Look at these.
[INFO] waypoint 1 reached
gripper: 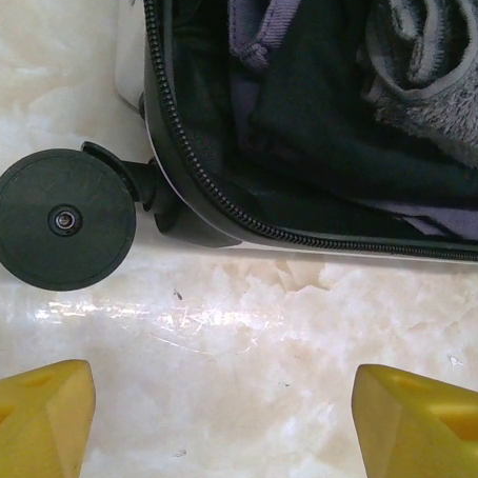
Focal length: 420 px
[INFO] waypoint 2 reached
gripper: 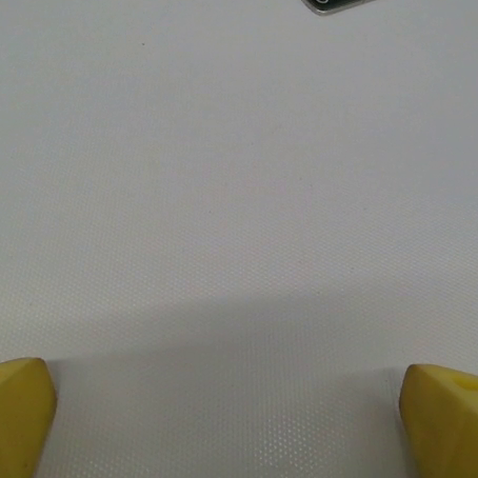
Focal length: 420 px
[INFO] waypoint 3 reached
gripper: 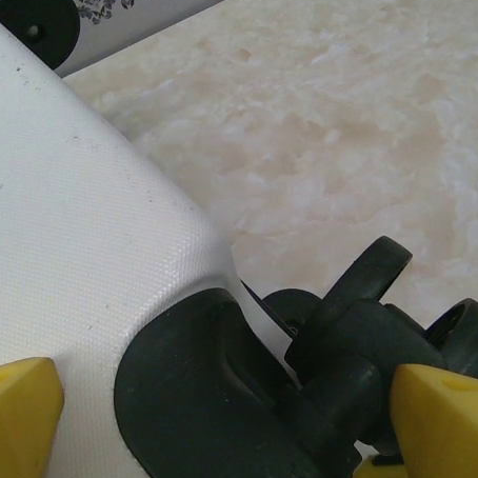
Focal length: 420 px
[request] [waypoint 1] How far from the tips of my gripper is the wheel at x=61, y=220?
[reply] Around 0.103 metres, I'd say.
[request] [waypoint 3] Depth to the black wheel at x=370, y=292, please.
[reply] The black wheel at x=370, y=292 sits about 0.127 metres away.
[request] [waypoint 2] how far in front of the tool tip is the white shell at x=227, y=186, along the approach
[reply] About 0.052 metres, forward only.
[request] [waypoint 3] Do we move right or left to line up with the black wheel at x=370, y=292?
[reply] Right, that's it.
